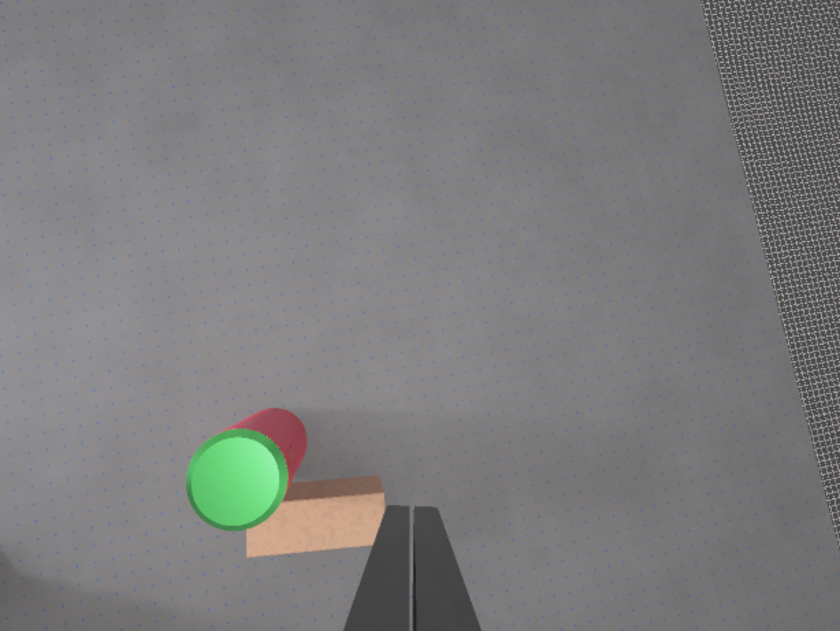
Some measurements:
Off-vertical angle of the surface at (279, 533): 90°
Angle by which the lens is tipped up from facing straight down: 10°
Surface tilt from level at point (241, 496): 0°
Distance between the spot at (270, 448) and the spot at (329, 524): 10.5 cm
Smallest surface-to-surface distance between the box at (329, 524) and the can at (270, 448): 0.6 cm
